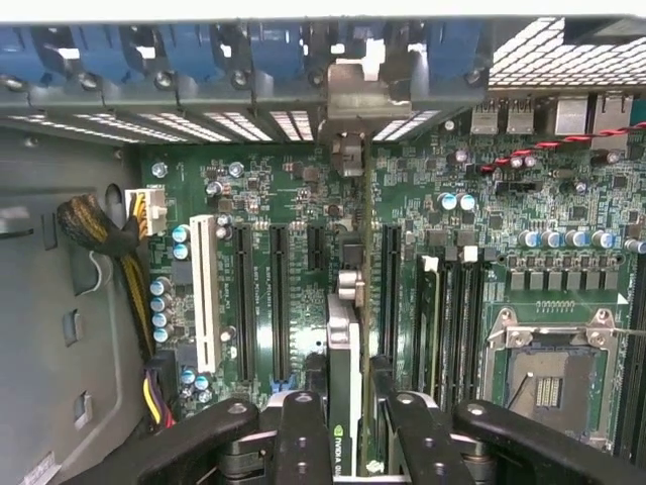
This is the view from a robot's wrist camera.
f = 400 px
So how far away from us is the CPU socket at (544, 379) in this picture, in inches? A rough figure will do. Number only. 9
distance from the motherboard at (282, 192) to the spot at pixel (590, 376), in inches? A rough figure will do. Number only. 8
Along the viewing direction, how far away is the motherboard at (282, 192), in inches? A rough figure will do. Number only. 9
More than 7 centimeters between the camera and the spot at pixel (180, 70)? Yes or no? yes
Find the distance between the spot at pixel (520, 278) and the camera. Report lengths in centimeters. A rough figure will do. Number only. 22
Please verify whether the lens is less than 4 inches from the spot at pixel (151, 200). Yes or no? no
